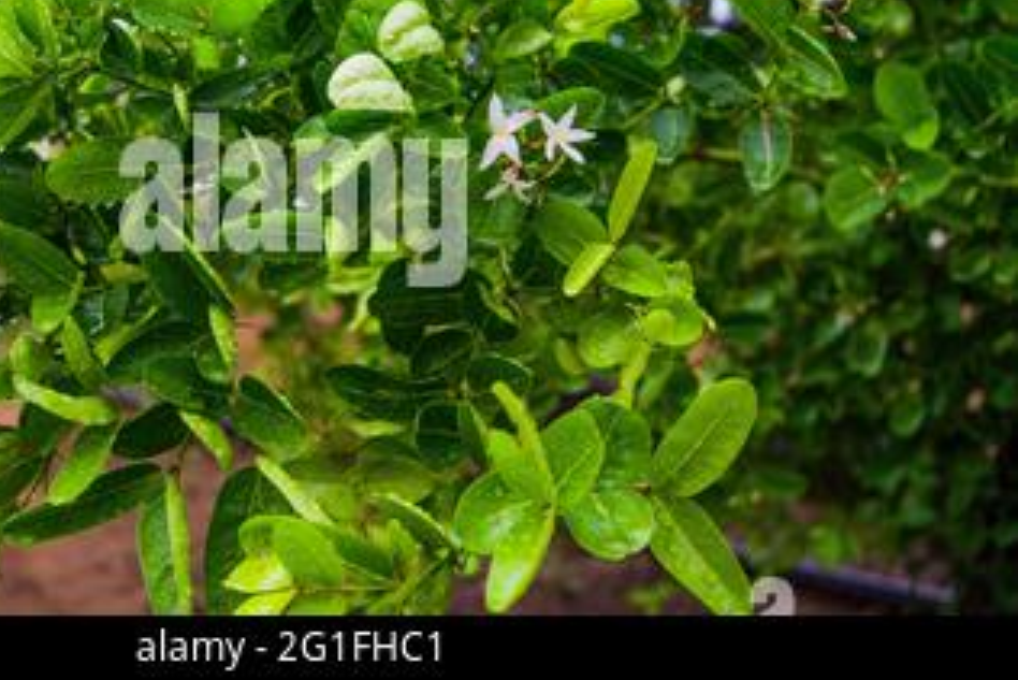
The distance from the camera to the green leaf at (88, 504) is 67.0 cm.
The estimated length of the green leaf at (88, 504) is 4.5 cm.
